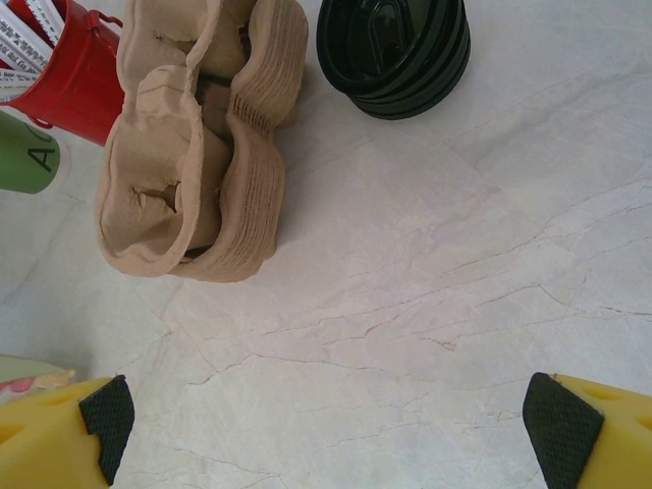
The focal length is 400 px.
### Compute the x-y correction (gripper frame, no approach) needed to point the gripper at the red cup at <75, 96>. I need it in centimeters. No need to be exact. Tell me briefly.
It's 19 centimeters left and 4 centimeters up.

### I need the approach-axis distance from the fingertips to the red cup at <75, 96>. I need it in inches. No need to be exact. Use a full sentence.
To be level with the red cup at <75, 96>, the gripper must still advance 10 inches.

